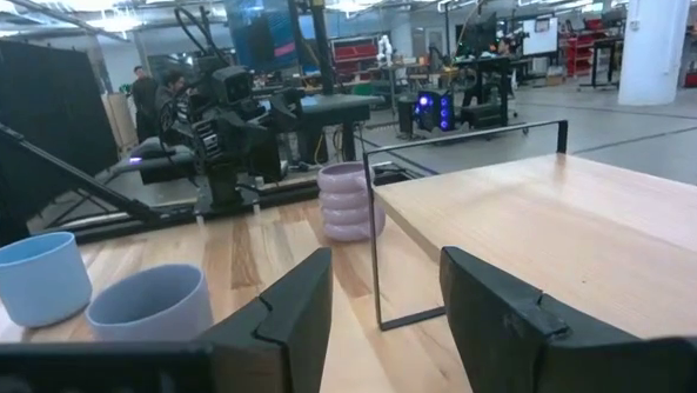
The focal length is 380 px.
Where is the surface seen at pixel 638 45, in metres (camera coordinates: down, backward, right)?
(-1.896, -4.724, 3.645)

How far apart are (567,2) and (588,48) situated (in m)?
0.764

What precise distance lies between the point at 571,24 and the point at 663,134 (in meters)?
2.390

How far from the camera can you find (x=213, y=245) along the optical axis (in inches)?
24.61

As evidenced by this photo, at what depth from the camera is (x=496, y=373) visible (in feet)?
0.244

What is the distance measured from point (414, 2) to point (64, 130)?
4.581m

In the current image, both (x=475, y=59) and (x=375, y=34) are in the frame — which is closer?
(x=475, y=59)

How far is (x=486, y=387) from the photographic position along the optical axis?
0.079 metres

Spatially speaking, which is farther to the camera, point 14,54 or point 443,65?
point 443,65

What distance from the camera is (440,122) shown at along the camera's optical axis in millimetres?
4865

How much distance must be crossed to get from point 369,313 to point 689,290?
29.1cm

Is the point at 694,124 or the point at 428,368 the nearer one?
the point at 428,368

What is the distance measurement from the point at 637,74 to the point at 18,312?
20.463ft

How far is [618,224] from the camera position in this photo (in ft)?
0.724

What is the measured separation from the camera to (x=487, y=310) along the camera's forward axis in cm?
7.7

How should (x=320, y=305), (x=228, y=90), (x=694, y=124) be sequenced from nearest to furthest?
(x=320, y=305) < (x=228, y=90) < (x=694, y=124)

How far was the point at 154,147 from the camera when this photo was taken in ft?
3.526

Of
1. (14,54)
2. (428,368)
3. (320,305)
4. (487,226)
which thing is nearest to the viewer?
(320,305)

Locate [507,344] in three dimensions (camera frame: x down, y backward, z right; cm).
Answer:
(2.7, -7.0, 2.9)

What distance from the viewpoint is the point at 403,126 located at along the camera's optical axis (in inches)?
206.13

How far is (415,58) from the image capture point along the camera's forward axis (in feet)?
17.094

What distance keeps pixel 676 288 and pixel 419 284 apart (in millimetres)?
301

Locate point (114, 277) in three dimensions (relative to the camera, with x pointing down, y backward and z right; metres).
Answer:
(0.118, -0.557, -0.342)
